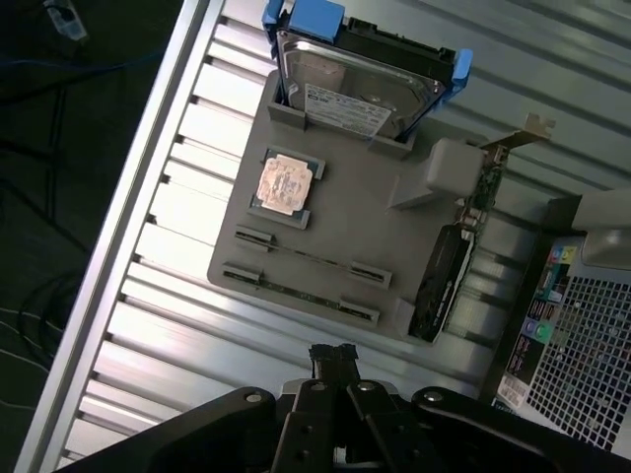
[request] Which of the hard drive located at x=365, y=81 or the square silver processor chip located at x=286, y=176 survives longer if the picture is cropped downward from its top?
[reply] the square silver processor chip
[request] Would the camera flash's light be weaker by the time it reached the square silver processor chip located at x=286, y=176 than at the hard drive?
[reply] yes
